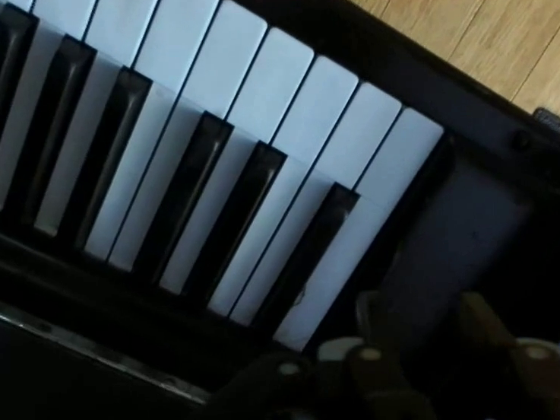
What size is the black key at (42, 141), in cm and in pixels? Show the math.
Physical size ≈ 9.4 cm
Endpoints: (14, 220), (79, 41)
Size in pixels = √((79 - 14)² + (220 - 41)²) = 190 px
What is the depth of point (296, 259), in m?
0.295
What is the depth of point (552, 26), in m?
0.971
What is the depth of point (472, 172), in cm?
26.9
